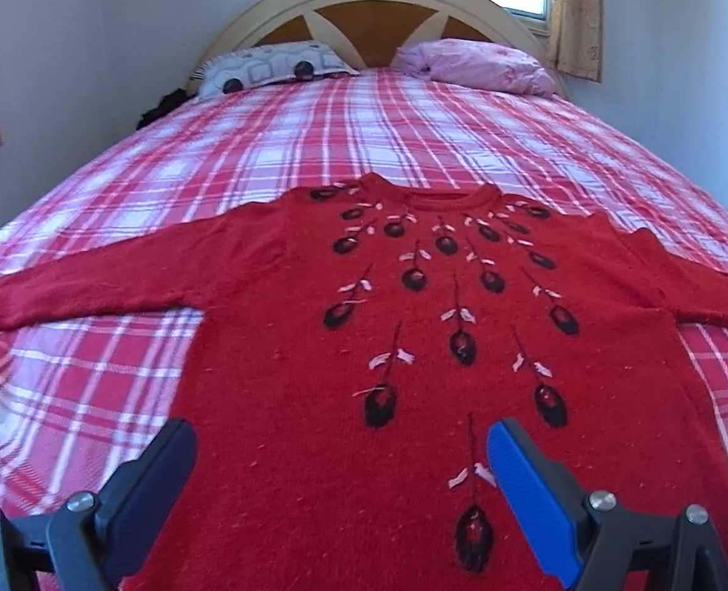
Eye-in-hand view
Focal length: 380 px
Give an estimate of the distance between the pillows seen at x=476, y=66 and the bed seen at x=414, y=141. A rough figure will do. Write numbers in words.
Answer:
eight hundred twenty-three millimetres
depth check: the surface at x=339, y=87 vs the surface at x=109, y=367, which is farther
Answer:
the surface at x=339, y=87
Of the surface at x=52, y=165 and the bed seen at x=414, y=141, is the latter farther from the camera?
Answer:
no
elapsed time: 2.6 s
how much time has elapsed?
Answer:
2.6 seconds have elapsed.
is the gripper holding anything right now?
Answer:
no, nothing between its jaws
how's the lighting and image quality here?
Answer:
it's lit well enough by daylight to see everything, though the image is a little soft.
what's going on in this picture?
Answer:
a red sweater with dark floral designs is laid out on a plaid-covered bed, with pillows and a wooden headboard behind it and gripper jaws in the foreground.
